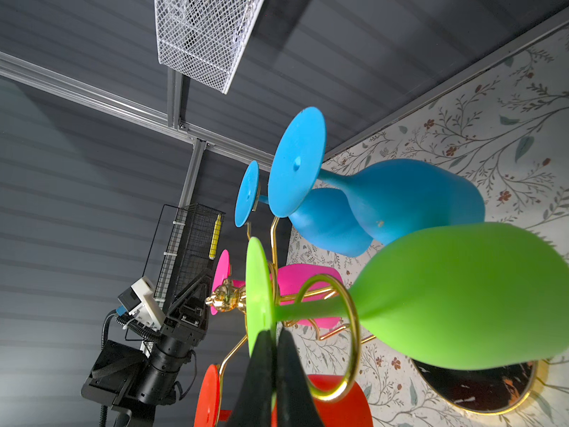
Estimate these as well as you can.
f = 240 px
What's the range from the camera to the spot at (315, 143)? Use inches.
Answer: 5.9 in
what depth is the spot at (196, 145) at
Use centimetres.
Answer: 77.8 cm
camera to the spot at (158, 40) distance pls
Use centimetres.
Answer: 30.7 cm
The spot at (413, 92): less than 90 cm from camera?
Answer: yes
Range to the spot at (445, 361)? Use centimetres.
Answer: 10.0 cm
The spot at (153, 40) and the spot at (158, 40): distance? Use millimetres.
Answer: 228 mm
